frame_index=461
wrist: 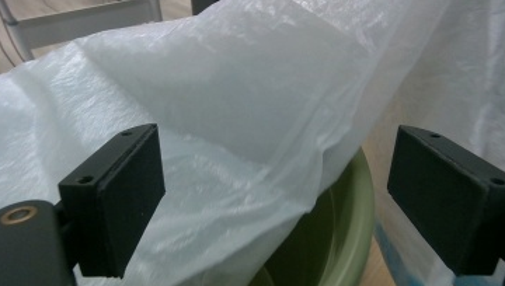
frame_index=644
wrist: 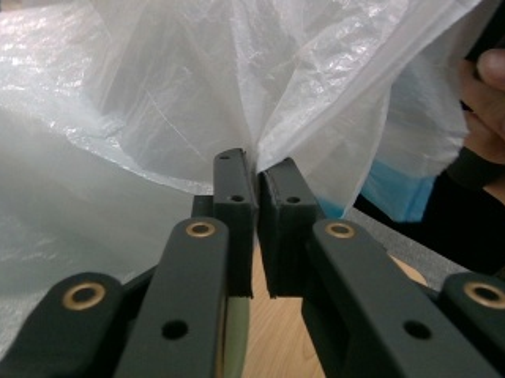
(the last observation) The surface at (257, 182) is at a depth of 3.9 inches.
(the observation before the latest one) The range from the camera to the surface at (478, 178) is 2.8 inches.
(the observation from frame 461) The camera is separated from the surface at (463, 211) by 3.0 inches.
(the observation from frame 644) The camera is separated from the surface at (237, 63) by 4.2 inches.
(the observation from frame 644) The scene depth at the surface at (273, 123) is 4.0 inches.
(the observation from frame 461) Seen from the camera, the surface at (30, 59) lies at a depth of 61.0 inches.
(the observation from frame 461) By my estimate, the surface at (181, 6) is 114.3 inches from the camera.
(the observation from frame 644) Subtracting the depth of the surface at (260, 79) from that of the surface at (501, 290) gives -1.9 inches.
